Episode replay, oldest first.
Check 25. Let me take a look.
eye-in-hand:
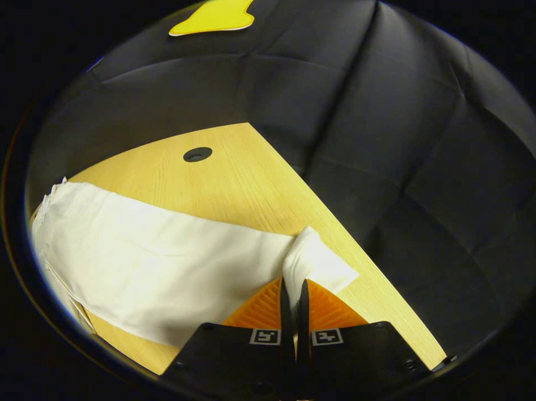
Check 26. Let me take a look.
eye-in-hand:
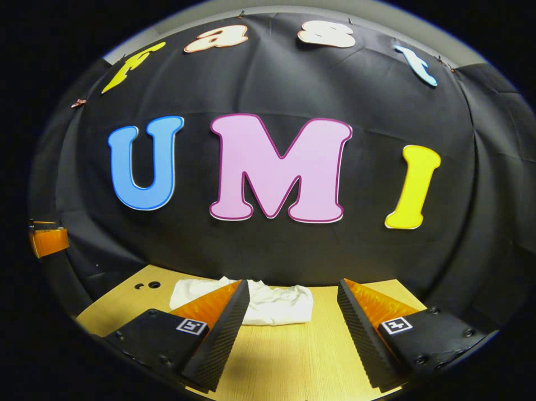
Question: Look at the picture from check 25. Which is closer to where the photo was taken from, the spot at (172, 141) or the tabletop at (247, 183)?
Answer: tabletop at (247, 183)

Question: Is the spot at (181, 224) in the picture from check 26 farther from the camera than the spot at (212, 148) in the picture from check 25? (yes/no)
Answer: Yes

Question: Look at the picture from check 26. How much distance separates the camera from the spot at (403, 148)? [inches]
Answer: 15.8

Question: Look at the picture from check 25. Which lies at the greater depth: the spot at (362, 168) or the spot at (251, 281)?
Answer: spot at (362, 168)

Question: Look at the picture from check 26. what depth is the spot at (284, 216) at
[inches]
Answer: 18.3

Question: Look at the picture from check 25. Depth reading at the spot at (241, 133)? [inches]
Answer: 14.8

